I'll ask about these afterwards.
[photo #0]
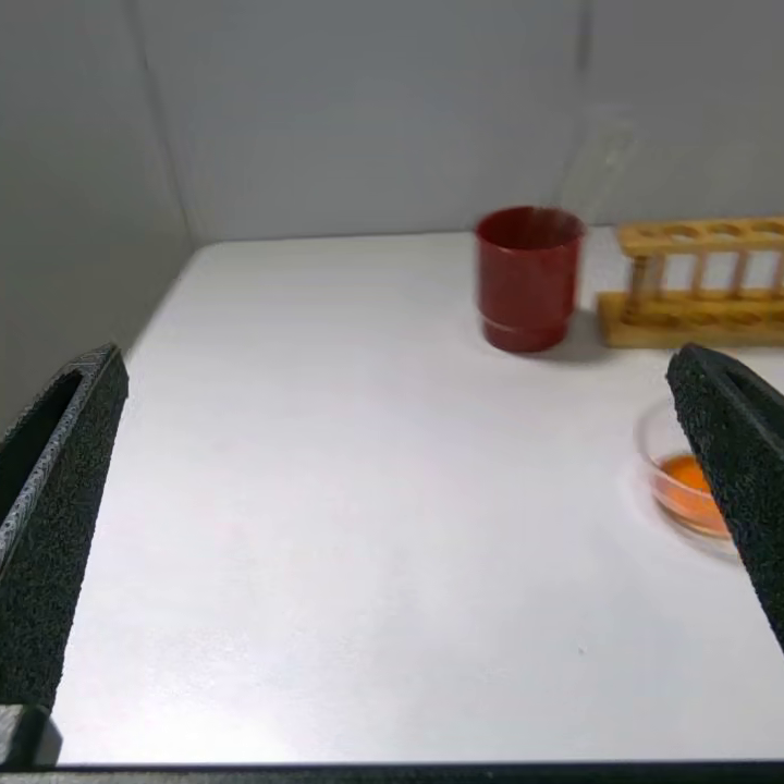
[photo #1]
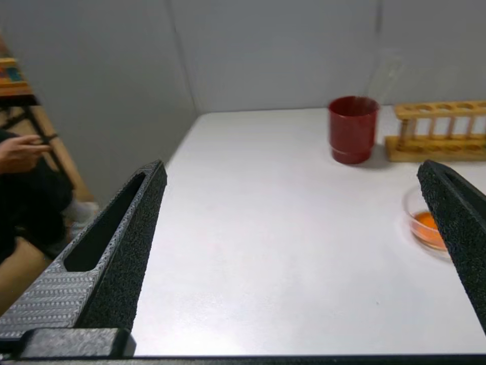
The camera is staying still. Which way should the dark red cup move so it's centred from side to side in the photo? Left
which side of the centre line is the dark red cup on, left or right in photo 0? Right
